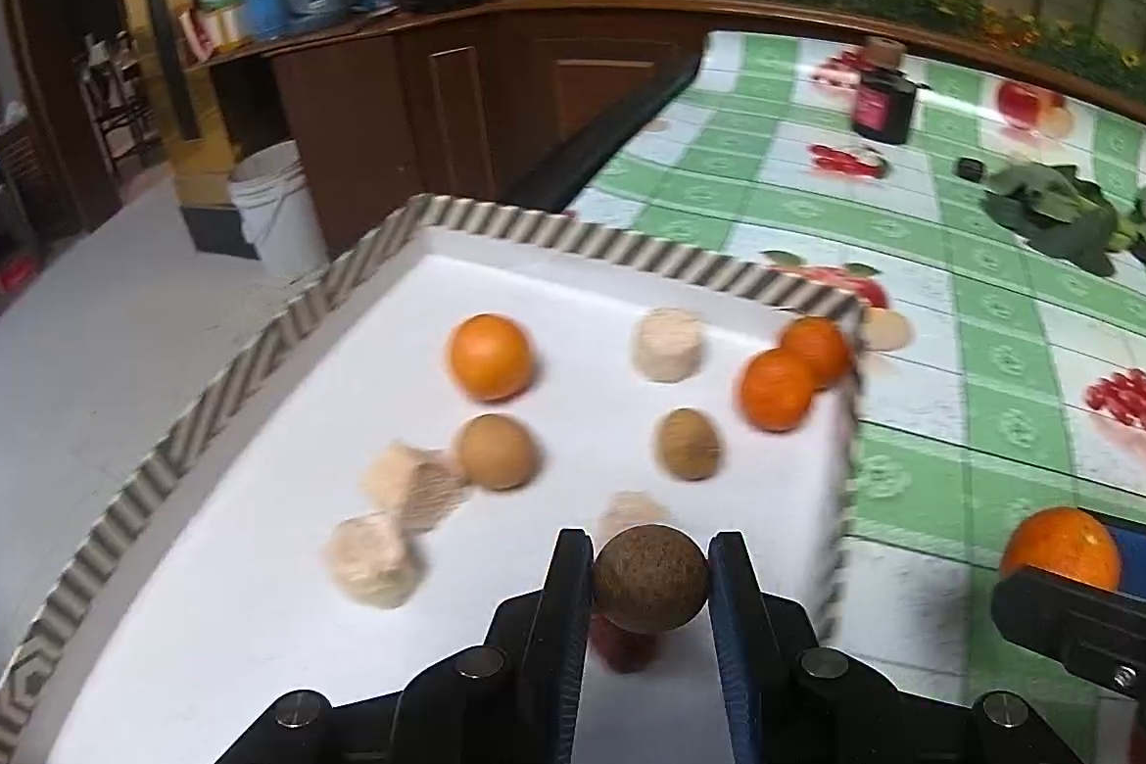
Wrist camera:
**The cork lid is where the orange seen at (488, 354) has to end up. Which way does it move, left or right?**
right

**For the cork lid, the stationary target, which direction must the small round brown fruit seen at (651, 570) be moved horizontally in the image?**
right

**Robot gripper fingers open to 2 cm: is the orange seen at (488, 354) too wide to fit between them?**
Yes

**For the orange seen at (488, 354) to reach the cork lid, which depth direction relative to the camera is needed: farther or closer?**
farther

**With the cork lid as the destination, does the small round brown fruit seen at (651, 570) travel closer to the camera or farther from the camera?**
farther

